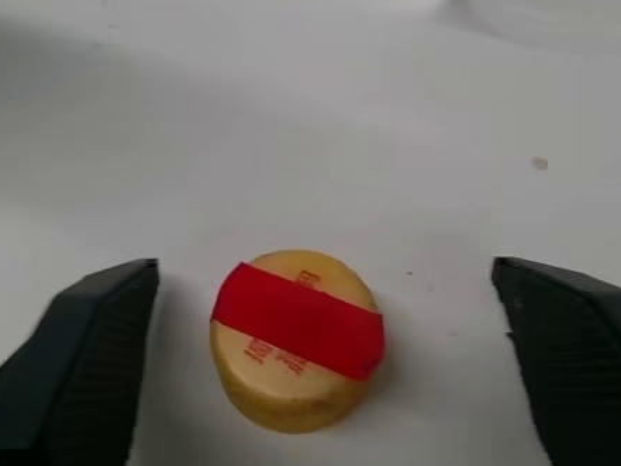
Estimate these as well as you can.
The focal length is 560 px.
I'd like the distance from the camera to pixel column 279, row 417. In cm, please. Looks like 9.2cm.
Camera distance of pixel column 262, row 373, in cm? Somewhere near 8.9cm.
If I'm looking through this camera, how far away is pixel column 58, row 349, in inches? The camera is 2.5in from pixel column 58, row 349.
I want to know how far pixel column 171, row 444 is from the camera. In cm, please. Roughly 9.6cm from the viewpoint.
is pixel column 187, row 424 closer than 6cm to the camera no
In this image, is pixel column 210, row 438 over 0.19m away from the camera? no
